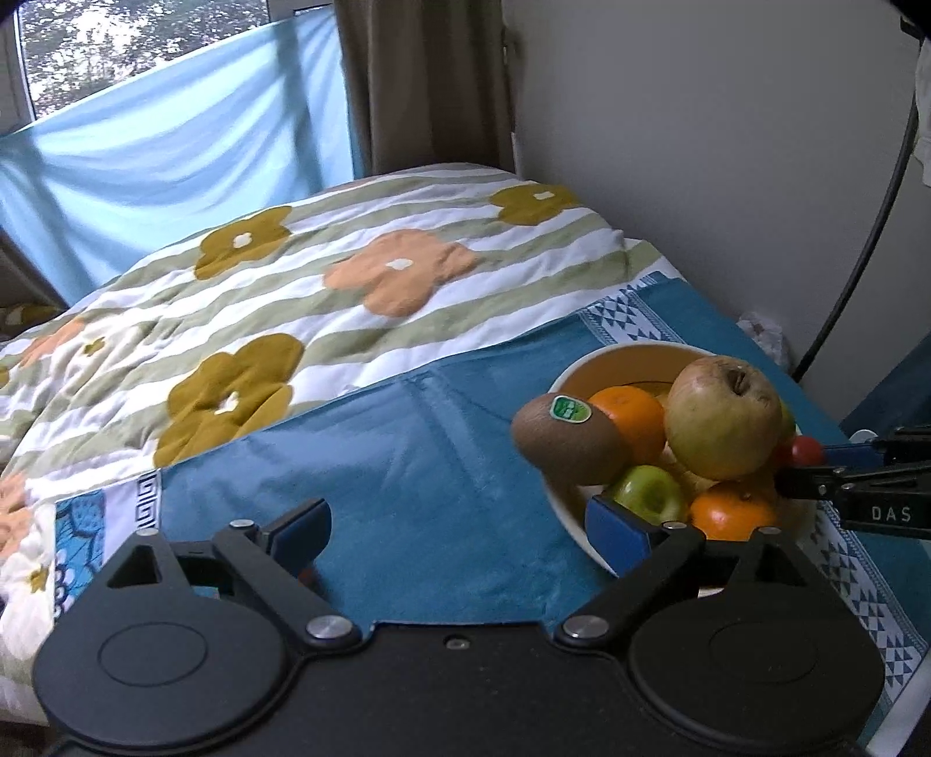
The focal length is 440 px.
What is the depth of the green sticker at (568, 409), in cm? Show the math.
Real size: about 2.2 cm
Edge pixels: (551, 405), (591, 415)
Size in pixels = sqrt((591 - 551)^2 + (415 - 405)^2) = 41 px
Distance from the camera = focal length * real size / size in pixels = 440 * 2.2 / 41 = 23.6 cm
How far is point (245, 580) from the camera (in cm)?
7.2
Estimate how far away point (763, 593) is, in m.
0.06
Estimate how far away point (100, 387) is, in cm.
64.0
